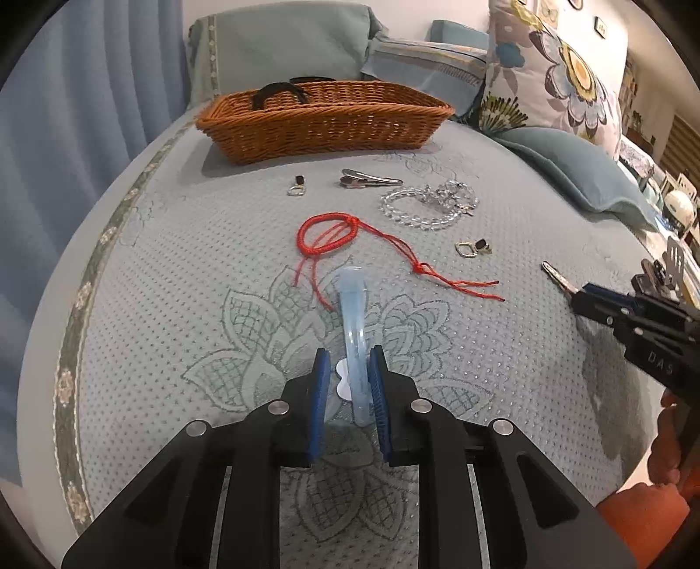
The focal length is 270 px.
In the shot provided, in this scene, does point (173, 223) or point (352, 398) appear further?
point (173, 223)

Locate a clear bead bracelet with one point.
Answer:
(425, 203)

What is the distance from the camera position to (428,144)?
0.314 m

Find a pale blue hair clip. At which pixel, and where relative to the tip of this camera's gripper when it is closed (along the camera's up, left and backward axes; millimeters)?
(353,319), offset (19, -2, -10)

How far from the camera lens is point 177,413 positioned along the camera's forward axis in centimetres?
10.4

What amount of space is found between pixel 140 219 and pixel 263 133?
0.498 feet

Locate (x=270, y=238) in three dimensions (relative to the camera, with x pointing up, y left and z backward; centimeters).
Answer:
(3.5, 5.5, -17.9)

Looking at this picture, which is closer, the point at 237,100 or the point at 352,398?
the point at 352,398

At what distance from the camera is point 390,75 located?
727mm

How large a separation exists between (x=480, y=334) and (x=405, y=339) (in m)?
0.045

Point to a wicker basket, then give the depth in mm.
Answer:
[323,125], 235 mm

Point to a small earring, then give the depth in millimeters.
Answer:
(296, 185), 224 millimeters

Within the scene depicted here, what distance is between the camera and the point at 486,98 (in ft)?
1.320

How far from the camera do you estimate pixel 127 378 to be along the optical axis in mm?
109

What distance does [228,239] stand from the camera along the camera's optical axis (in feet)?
0.584

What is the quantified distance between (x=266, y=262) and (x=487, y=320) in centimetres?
14.1

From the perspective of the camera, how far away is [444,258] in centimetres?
17.3

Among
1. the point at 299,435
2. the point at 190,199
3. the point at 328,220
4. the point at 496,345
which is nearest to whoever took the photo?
the point at 299,435

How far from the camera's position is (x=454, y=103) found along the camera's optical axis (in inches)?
19.63

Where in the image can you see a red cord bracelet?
[328, 237]

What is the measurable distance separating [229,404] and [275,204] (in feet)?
0.511

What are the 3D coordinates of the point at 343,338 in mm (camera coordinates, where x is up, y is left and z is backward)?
(-25, 3, -135)

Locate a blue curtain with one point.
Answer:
[65,130]
